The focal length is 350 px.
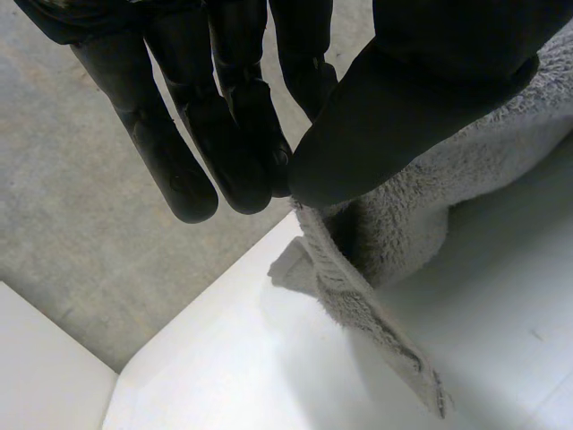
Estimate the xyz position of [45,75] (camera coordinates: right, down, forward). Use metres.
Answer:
(-0.383, -0.225, 0.550)

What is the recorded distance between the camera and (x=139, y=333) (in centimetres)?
64.6

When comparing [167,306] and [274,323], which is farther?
[167,306]

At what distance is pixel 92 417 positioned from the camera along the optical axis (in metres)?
0.496

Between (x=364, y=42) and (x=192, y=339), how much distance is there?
0.630 metres

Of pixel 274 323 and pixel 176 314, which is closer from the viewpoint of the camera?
pixel 274 323

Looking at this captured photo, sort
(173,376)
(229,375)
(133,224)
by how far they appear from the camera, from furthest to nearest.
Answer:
(133,224) > (173,376) > (229,375)

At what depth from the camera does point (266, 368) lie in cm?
35.4

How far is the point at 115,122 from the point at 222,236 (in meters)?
0.270

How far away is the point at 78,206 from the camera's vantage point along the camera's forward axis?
1.931 ft

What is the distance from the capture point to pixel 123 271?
623 mm

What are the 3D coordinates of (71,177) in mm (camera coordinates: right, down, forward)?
(-359, -67, 580)

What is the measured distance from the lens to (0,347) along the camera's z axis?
465 millimetres

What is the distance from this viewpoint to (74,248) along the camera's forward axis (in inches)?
23.45

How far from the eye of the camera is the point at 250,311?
1.565 feet

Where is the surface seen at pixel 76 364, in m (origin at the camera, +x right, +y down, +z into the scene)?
(-0.338, 0.235, 0.559)

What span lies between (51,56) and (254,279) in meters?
0.476

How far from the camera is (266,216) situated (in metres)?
0.682

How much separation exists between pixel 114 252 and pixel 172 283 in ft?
0.379

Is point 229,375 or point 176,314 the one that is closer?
point 229,375

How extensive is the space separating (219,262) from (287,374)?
1.213 feet

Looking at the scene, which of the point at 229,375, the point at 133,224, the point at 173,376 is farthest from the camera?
the point at 133,224

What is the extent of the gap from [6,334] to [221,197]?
1.236ft
